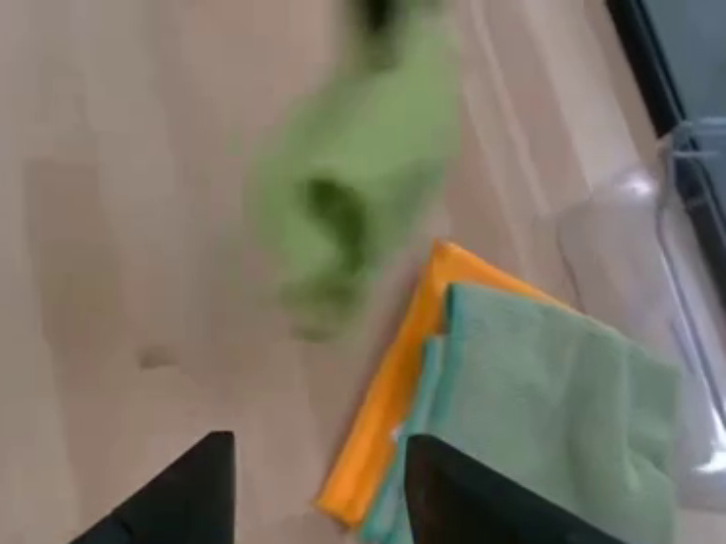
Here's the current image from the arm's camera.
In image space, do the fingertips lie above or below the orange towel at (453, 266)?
Below
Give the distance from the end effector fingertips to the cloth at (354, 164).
Approximately 5 in
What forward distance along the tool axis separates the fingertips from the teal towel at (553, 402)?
Approximately 9 in
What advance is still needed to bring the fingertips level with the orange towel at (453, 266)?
Approximately 12 in
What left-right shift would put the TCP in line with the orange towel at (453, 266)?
4 in right
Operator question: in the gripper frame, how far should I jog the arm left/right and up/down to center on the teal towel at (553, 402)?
6 in right / 4 in down
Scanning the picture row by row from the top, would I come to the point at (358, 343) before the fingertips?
Yes
